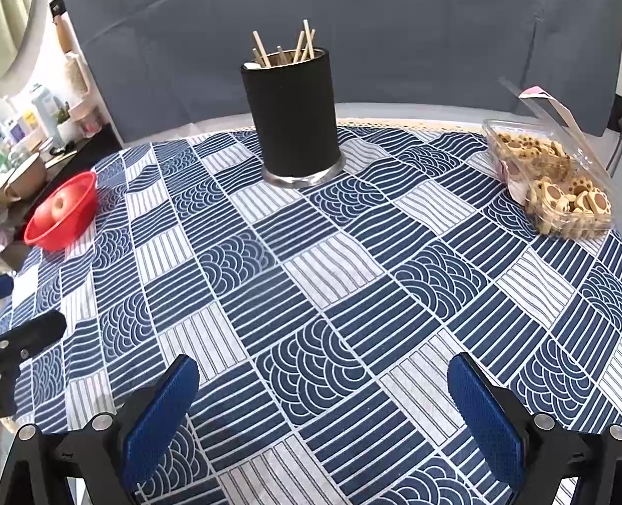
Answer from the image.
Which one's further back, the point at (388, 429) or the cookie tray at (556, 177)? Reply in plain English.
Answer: The cookie tray at (556, 177) is further.
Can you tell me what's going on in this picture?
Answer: A robot's gripper with blue pads reaches over a table covered in a patchwork-style cloth, with a few containers set around its far edges.
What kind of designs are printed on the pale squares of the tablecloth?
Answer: Thin dark stripes
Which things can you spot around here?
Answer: There's a black cylindrical holder with sticks in it, a red bowl with a round fruit, a clear plastic box of cookies, a patterned tablecloth and parts of a gripper.
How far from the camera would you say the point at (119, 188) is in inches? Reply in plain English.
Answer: I'd say 19.4 inches.
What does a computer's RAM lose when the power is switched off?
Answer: The data stored in it
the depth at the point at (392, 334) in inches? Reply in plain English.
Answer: The point at (392, 334) sits about 9.6 inches away.
